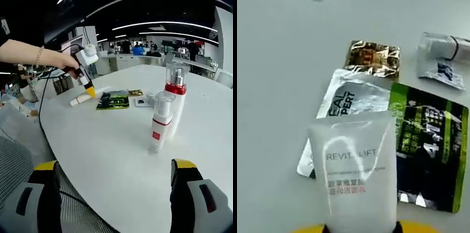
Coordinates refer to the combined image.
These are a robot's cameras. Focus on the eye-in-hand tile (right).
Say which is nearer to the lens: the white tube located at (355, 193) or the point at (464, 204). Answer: Going with the white tube located at (355, 193).
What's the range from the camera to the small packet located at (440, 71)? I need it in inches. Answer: I'd say 7.7 inches.
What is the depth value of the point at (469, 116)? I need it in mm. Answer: Roughly 172 millimeters from the viewpoint.
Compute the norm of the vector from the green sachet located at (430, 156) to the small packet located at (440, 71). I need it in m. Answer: Around 0.110 meters, point to point.
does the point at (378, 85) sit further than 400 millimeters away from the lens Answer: no
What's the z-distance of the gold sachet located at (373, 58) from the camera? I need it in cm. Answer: The camera is 20.3 centimeters from the gold sachet located at (373, 58).
